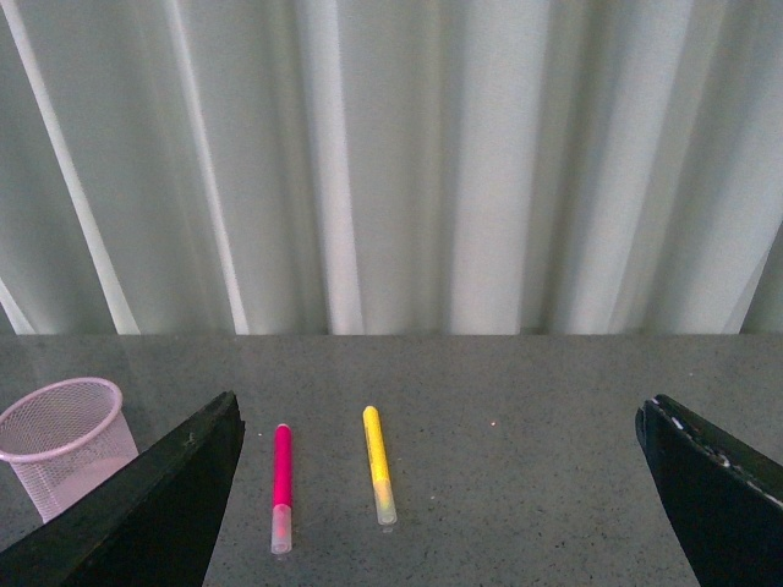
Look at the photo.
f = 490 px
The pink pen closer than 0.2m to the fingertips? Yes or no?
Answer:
no
